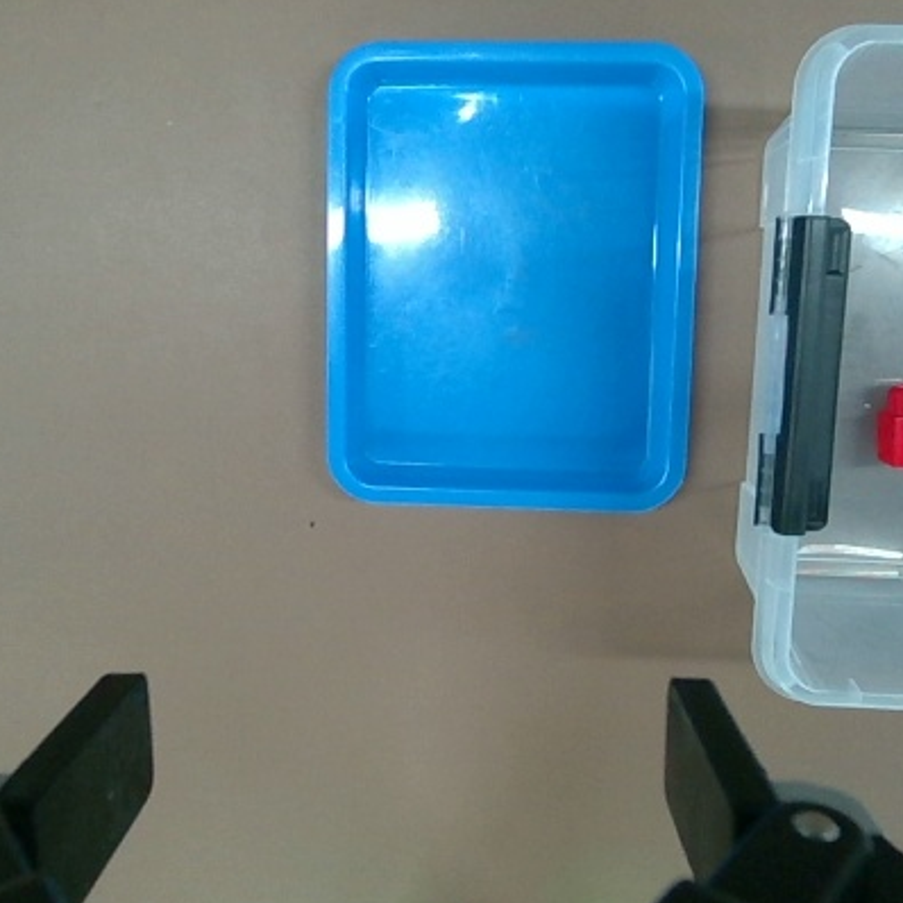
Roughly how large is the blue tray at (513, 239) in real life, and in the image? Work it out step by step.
Actual span ≈ 32.9 cm
Edge pixels: (508, 505), (517, 45)
Span in pixels = √((517 - 508)² + (505 - 45)²) = 460 px
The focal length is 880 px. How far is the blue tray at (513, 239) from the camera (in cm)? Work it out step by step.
Depth = focal length · actual span / span in pixels = 880 · 32.9 / 460 = 62.9 cm
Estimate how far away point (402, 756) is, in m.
0.716
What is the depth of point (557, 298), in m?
0.660
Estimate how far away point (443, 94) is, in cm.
64.5
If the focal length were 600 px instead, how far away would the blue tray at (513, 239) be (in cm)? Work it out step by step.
Depth = focal length · actual span / span in pixels = 600 · 32.9 / 460 = 42.9 cm
